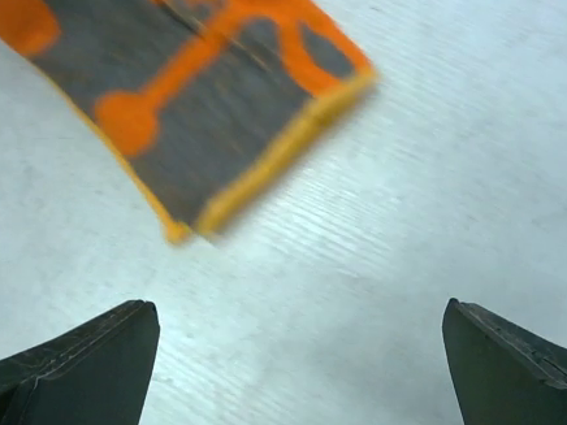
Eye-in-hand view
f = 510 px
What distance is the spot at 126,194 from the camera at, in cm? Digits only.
29.2

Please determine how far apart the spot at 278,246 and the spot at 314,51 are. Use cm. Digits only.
10.7

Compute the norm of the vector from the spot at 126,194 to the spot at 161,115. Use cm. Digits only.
4.9

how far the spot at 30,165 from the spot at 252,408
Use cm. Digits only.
18.8

